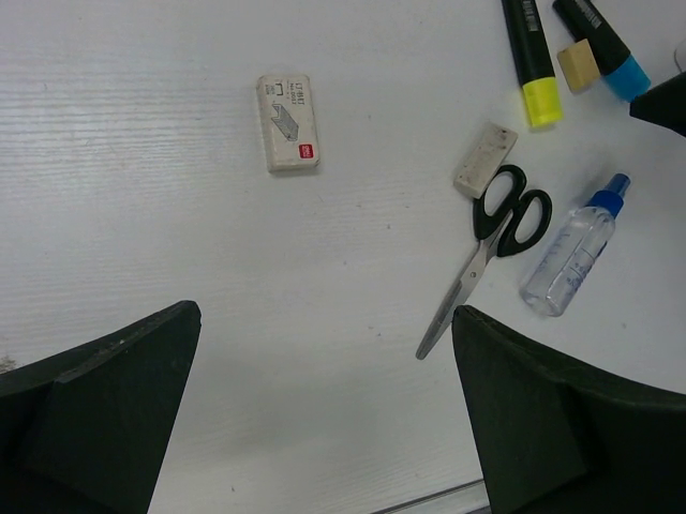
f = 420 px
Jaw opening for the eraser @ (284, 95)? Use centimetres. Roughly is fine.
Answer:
3 centimetres.
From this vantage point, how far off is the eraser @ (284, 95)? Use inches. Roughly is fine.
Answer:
10 inches.
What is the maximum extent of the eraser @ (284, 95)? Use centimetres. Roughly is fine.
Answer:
6 centimetres.
